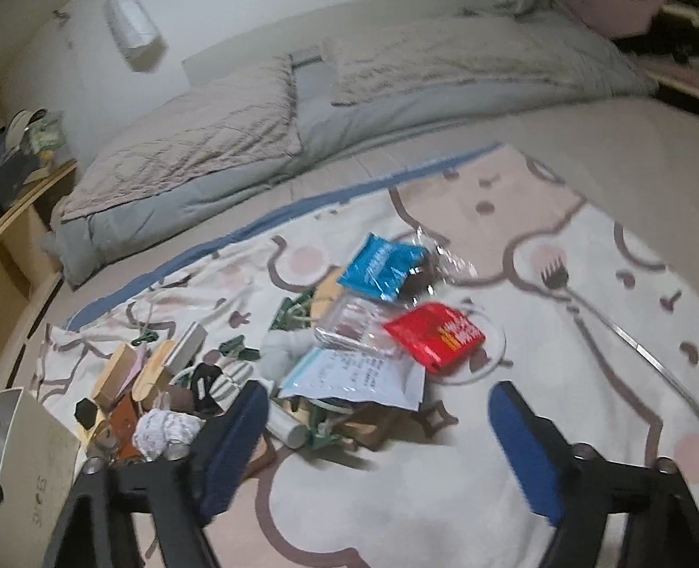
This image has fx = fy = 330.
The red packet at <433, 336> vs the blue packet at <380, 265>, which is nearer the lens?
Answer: red packet
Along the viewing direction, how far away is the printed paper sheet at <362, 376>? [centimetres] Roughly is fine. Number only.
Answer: 20
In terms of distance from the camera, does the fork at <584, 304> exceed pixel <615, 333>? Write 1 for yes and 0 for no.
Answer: 1
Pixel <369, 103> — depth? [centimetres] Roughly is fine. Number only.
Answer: 67
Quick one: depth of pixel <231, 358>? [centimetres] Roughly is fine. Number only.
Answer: 30
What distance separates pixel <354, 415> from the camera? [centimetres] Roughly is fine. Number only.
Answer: 21
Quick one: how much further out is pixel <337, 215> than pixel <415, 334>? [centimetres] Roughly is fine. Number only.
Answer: 16
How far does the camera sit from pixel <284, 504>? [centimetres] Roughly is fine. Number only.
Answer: 19
